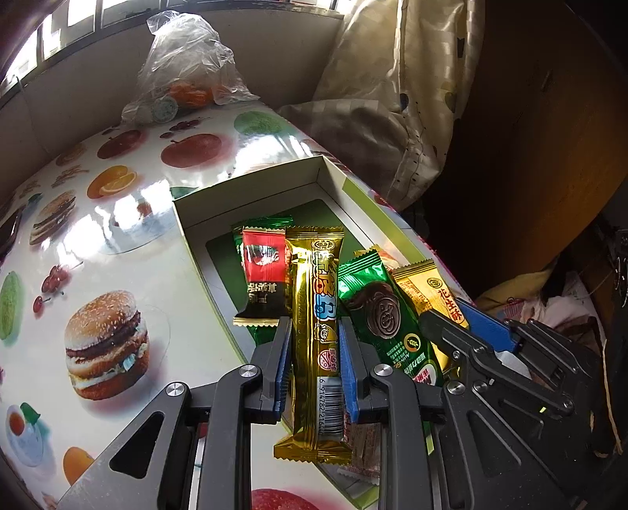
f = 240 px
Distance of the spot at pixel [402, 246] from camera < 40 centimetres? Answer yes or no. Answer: yes
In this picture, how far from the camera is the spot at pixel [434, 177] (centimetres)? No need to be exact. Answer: 49 centimetres
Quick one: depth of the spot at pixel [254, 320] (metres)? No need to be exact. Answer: 0.12 metres
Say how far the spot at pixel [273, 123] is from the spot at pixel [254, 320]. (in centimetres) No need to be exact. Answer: 30 centimetres
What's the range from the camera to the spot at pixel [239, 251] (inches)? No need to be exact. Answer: 7 inches
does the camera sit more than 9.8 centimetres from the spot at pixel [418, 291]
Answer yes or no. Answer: yes
